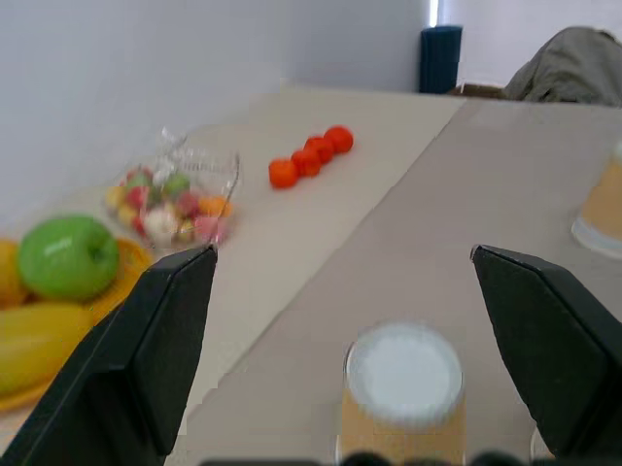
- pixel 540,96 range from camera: 1.071 metres
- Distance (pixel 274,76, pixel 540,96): 0.766 metres
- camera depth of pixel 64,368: 0.060 metres
